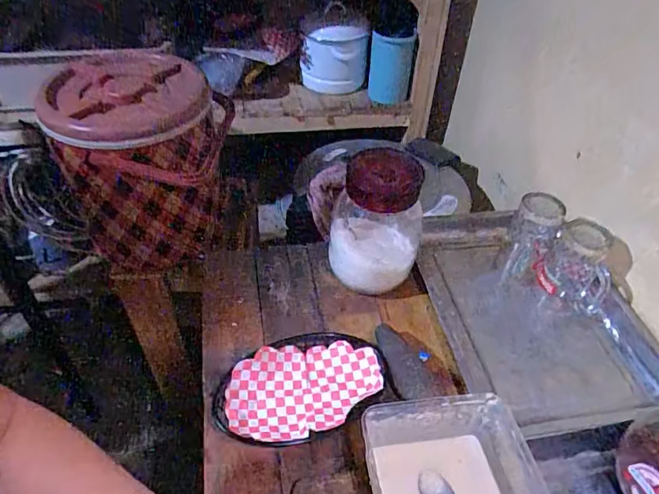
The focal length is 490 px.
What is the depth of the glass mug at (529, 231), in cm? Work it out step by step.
Endpoints: (547, 193), (508, 280)
Actual size ≈ 14.7 cm
Size in pixels = √((547 - 508)² + (280 - 193)²) = 95 px
Distance = focal length · actual size / size in pixels = 490 · 14.7 / 95 = 75.8 cm
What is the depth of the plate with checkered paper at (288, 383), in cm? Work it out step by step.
Endpoints: (214, 422), (379, 350)
Actual size ≈ 22.3 cm
Size in pixels = √((379 - 214)² + (422 - 350)²) = 180 px
Distance = focal length · actual size / size in pixels = 490 · 22.3 / 180 = 60.7 cm
